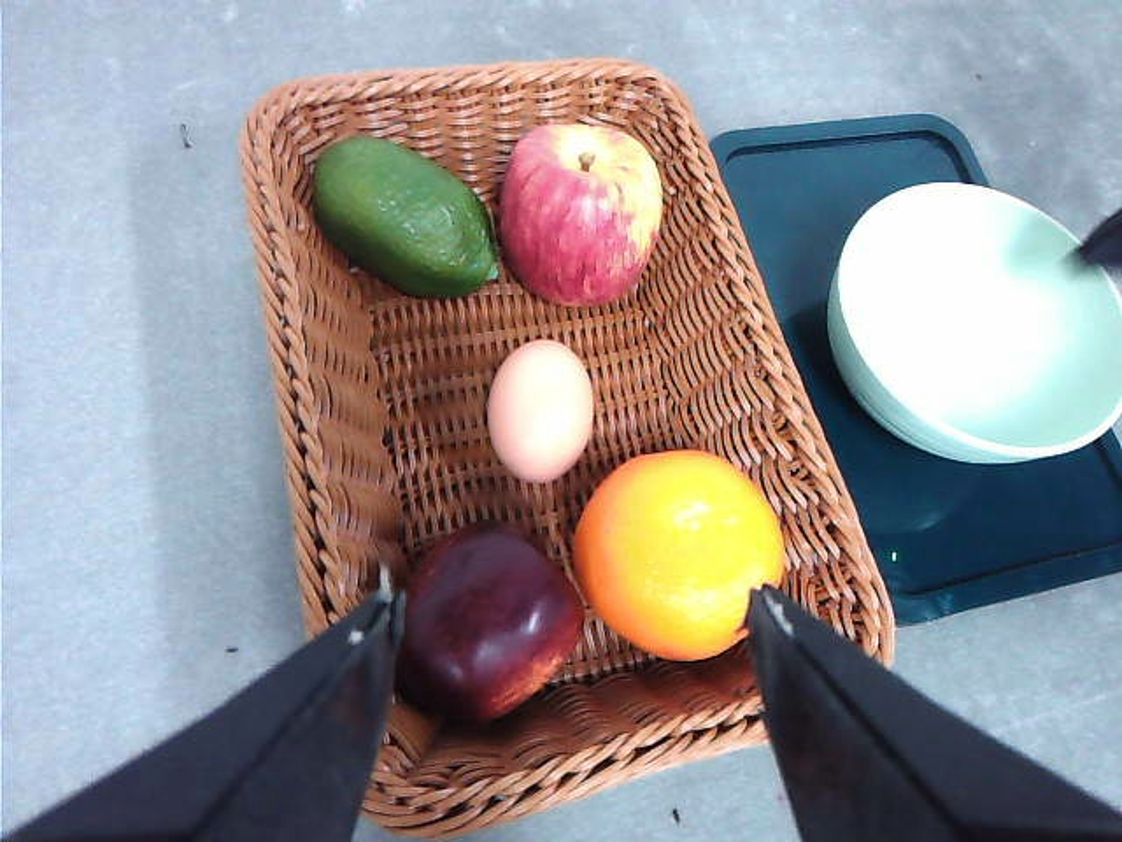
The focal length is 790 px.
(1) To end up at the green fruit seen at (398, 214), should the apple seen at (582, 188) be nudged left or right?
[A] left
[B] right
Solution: A
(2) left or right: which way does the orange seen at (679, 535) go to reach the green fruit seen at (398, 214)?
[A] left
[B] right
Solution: A
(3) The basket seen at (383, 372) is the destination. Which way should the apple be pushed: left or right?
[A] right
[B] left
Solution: B
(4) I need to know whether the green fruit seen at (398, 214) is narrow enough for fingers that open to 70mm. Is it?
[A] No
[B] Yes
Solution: B
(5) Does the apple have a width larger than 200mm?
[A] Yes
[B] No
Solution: B
